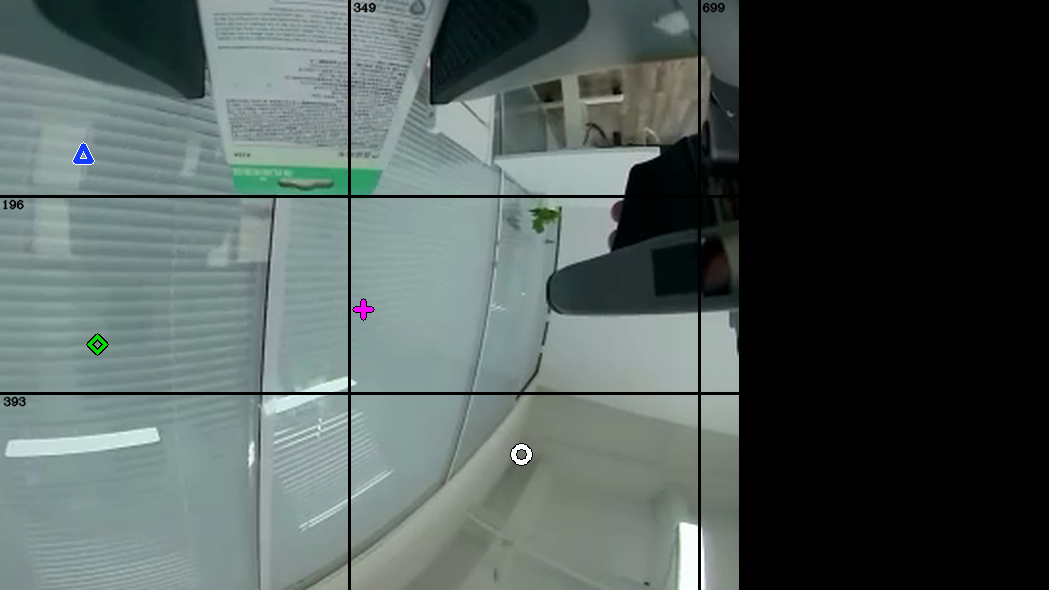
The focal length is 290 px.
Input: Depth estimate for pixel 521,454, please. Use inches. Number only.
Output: 119.7
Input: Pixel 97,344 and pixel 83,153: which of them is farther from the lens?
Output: pixel 97,344
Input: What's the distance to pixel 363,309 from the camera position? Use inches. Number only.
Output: 27.0
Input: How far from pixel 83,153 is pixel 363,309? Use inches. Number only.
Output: 23.9
